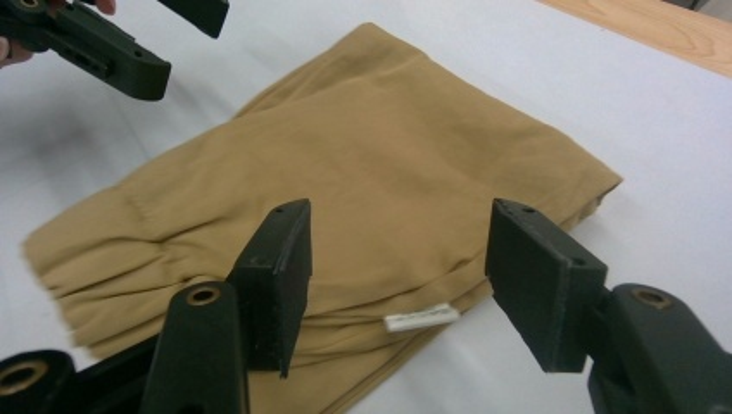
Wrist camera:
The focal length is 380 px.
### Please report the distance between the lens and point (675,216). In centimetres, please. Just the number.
18.0

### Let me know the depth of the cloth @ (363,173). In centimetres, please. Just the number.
18.8

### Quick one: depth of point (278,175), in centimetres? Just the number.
19.0

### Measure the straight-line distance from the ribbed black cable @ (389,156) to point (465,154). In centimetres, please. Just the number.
No ribbed black cable visible.

